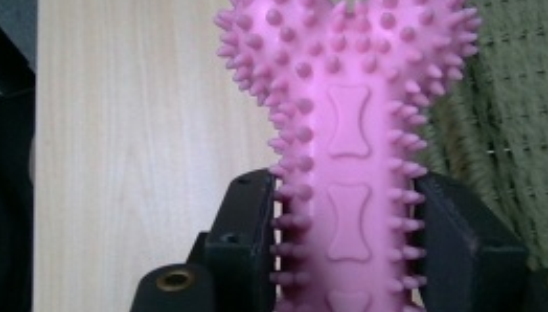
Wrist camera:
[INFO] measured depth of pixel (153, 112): 0.313 m
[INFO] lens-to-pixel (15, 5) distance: 1.251 m
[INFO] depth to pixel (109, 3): 0.350 m
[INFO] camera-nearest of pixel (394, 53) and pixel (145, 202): Pixel (394, 53)
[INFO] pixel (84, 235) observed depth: 0.295 m
